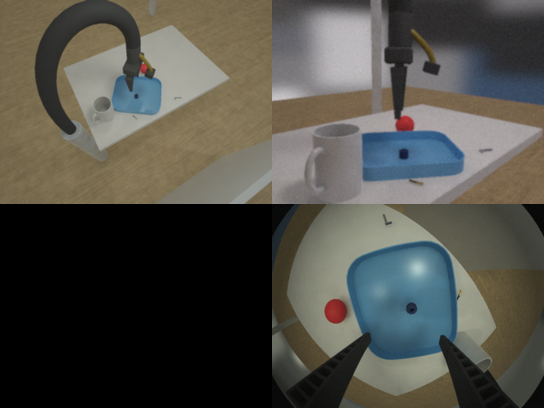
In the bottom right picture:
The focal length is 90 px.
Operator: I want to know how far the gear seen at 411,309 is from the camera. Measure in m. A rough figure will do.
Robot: The gear seen at 411,309 sits about 0.19 m away.
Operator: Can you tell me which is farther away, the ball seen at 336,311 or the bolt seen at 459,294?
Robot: Probably the bolt.
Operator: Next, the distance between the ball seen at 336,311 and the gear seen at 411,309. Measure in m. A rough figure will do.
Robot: They're about 0.16 m apart.
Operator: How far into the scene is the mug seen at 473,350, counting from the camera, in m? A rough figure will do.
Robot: I'd estimate 0.14 m.
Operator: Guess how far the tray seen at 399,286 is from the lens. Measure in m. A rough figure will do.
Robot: Roughly 0.18 m from the viewpoint.
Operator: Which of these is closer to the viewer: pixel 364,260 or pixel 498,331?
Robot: Pixel 364,260 is closer.
